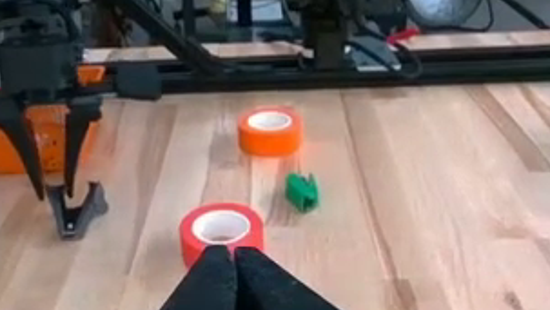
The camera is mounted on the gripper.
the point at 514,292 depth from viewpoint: 409 millimetres
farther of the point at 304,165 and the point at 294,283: The point at 304,165
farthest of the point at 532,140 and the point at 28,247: The point at 532,140
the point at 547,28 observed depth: 3436 millimetres
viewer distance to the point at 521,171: 545 millimetres
